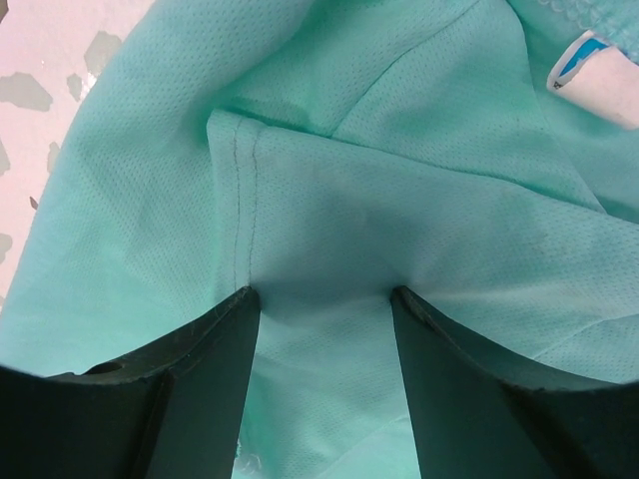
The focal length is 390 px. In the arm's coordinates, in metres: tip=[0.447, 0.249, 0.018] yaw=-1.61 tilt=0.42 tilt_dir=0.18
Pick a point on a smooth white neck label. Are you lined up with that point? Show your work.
Smooth white neck label: at (593, 75)
Going straight down, the gripper lands at: (323, 292)
Gap right in the picture ≈ 0.074 m
Gap up in the picture ≈ 0.077 m
Picture right, in the arm's axes = (cos(yaw), sin(yaw)) = (cos(-1.61), sin(-1.61)) = (-0.039, -0.999)
Picture up, in the arm's axes = (-sin(yaw), cos(yaw)) = (0.999, -0.039)
Move = gap right * picture right + gap up * picture up = 0.074 * (-0.039, -0.999) + 0.077 * (0.999, -0.039) = (0.074, -0.077) m
New position = tip + move = (0.447, 0.249) + (0.074, -0.077) = (0.521, 0.172) m
Distance to move = sqrt(0.074^2 + (-0.077)^2) = 0.107 m
Lined up (within 0.02 m)? 0.107 >= 0.02, so no
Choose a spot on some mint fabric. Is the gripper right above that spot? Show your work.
Mint fabric: at (324, 154)
Going straight down, the gripper lands at: (323, 292)
Gap right in the picture ≈ 0.002 m
Gap up in the picture ≈ 0.054 m
Picture right, in the arm's axes = (cos(yaw), sin(yaw)) = (cos(-1.61), sin(-1.61)) = (-0.039, -0.999)
Picture up, in the arm's axes = (-sin(yaw), cos(yaw)) = (0.999, -0.039)
Move = gap right * picture right + gap up * picture up = 0.002 * (-0.039, -0.999) + 0.054 * (0.999, -0.039) = (0.054, -0.004) m
New position = tip + move = (0.447, 0.249) + (0.054, -0.004) = (0.501, 0.245) m
Distance to move = sqrt(0.054^2 + (-0.004)^2) = 0.054 m
Lined up (within 0.02 m)? 0.054 >= 0.02, so no
